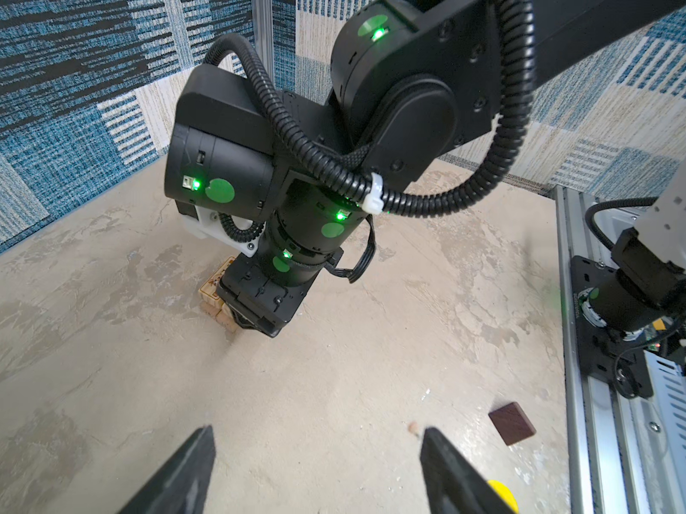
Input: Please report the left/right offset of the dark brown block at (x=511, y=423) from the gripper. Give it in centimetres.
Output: right by 20.2 cm
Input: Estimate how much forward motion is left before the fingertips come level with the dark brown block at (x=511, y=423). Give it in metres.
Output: 0.126 m
